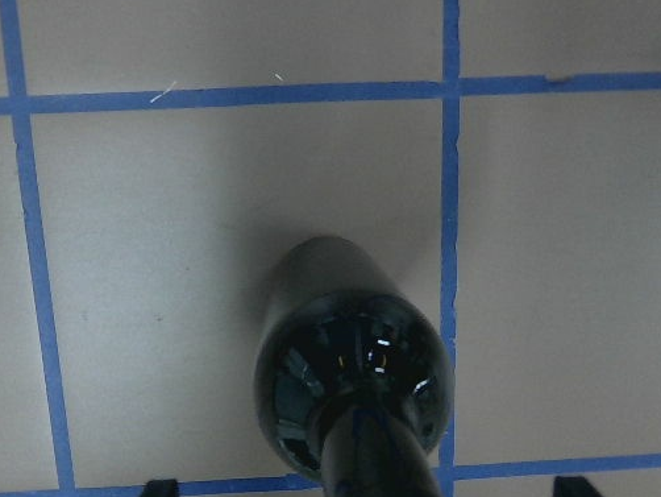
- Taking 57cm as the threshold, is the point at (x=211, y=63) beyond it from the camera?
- Nope.
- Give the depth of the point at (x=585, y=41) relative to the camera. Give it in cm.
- The camera is 34.8cm from the point at (x=585, y=41).
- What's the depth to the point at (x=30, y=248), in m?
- Maybe 0.348m.
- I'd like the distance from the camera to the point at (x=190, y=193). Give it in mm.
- 349mm.
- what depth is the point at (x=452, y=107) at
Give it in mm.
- About 350mm.
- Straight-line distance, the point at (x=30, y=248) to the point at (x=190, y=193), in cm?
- Best guess: 9.8cm.
